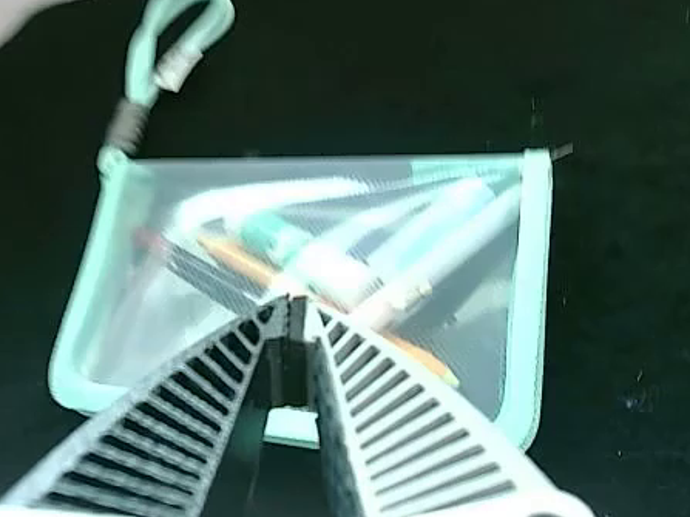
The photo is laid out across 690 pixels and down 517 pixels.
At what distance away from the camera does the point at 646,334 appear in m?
0.271

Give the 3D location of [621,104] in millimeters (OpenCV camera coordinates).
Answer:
(131, -73, 325)

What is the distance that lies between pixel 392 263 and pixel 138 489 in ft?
0.775

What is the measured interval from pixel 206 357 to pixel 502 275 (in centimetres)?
20.4

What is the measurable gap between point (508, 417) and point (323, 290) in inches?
4.01

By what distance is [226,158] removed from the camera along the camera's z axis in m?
0.388

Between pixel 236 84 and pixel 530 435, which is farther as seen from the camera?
pixel 236 84

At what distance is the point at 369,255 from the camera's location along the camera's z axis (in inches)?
12.84

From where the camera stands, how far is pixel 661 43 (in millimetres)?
335

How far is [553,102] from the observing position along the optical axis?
1.105 ft

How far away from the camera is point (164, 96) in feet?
1.413

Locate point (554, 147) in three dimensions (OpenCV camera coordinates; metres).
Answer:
(0.099, -0.052, 0.324)

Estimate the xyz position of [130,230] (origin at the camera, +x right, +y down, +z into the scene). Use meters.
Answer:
(-0.117, -0.015, 0.383)

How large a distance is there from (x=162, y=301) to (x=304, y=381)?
244 mm

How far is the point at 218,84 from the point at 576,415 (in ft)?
0.919

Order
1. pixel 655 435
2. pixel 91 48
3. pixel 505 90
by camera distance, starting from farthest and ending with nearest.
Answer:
pixel 91 48, pixel 505 90, pixel 655 435

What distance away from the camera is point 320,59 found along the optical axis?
403mm

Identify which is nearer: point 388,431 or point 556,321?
point 388,431

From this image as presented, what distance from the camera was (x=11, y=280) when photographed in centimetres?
39.8

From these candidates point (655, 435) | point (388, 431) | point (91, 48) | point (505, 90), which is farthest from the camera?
point (91, 48)

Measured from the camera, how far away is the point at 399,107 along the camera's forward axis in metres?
0.365

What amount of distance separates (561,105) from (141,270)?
22.9cm

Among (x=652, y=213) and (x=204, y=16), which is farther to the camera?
(x=204, y=16)
